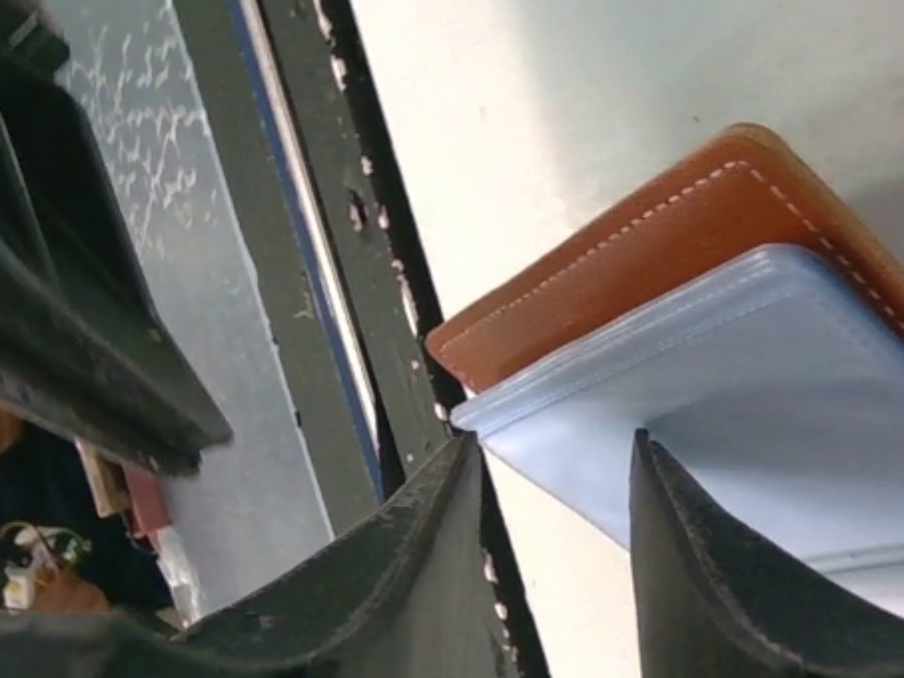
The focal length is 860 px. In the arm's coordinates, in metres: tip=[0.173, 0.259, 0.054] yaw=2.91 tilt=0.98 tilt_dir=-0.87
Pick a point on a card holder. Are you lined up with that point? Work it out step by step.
Card holder: at (739, 198)
Where the gripper would land, going straight down: (561, 451)
Error right in the picture: about 0.039 m
Error up in the picture: about 0.050 m
Picture right, in the arm's axes = (cos(yaw), sin(yaw)) = (cos(2.91), sin(2.91)) = (-0.973, 0.230)
Picture up, in the arm's axes = (-sin(yaw), cos(yaw)) = (-0.230, -0.973)
Move = error right * picture right + error up * picture up = 0.039 * (-0.973, 0.230) + 0.050 * (-0.230, -0.973) = (-0.049, -0.040) m
New position = tip + move = (0.173, 0.259) + (-0.049, -0.040) = (0.124, 0.219) m
Length of the move = sqrt((-0.049)^2 + (-0.040)^2) = 0.063 m
Lined up (within 0.02 m)? 0.063 >= 0.02, so no
